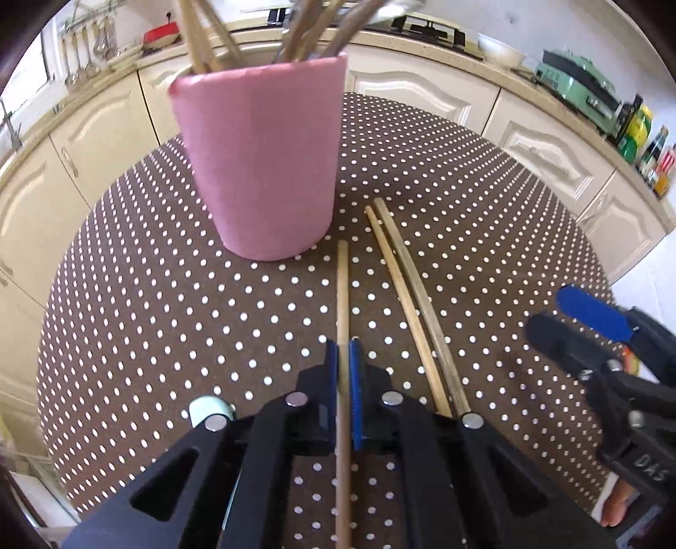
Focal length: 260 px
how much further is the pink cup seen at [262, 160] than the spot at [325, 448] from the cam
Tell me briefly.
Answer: Around 2.4 cm deeper.
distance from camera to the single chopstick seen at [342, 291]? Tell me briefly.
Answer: Depth: 13.1 cm.
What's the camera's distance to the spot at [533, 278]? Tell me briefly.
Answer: About 15.0 cm from the camera.
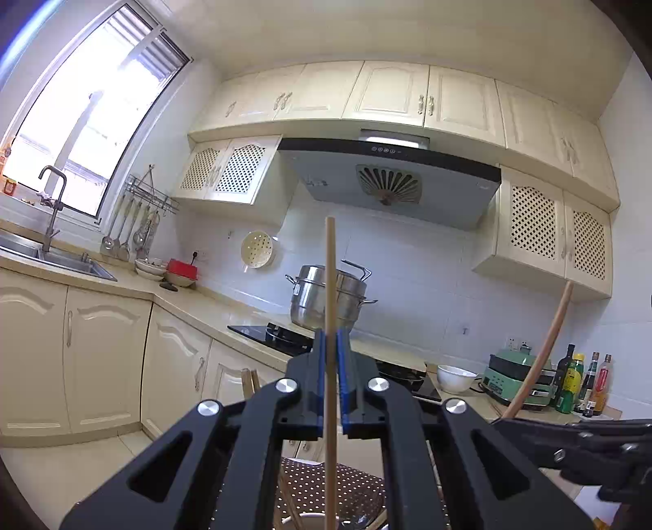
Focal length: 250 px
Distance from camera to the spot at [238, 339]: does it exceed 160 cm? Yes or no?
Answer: no
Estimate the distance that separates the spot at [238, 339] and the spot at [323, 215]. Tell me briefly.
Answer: It's about 85.9 cm.
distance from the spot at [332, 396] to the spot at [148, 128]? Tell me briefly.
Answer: Straight line: 173.4 cm.
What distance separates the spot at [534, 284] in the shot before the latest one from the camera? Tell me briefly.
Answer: Depth: 14.8 cm.
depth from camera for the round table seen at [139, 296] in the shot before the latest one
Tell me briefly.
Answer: I'd estimate 12.0 cm.
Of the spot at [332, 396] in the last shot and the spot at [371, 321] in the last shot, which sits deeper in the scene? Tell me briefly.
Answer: The spot at [371, 321] in the last shot is deeper.
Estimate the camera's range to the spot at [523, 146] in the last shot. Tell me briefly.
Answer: Looks like 70.1 cm.
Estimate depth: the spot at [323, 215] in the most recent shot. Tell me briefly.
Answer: Its depth is about 135.8 cm.
